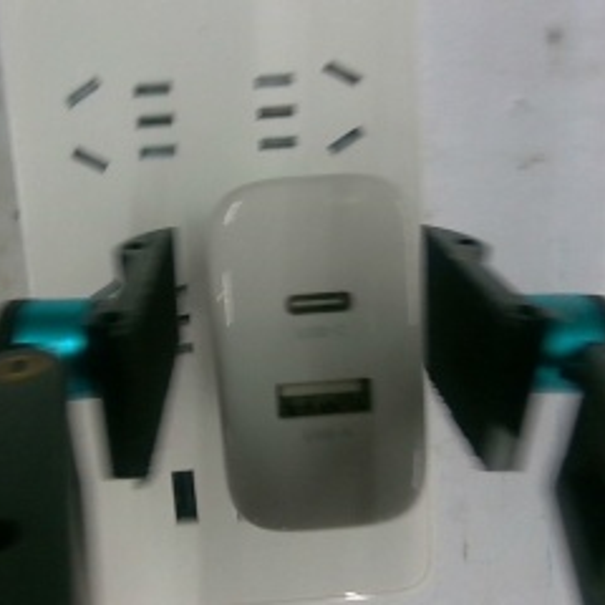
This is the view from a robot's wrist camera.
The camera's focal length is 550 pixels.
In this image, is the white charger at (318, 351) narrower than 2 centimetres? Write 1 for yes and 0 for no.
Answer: 0
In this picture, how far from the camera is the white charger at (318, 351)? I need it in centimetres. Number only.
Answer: 9.4
